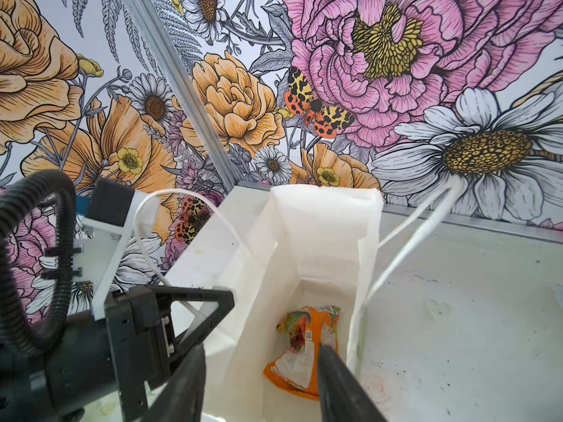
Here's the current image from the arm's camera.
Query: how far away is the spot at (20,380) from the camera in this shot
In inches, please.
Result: 4.5 inches
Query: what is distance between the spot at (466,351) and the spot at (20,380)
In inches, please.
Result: 19.1 inches
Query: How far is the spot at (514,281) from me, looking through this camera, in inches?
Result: 15.7 inches
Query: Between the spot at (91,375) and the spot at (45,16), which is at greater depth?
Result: the spot at (45,16)
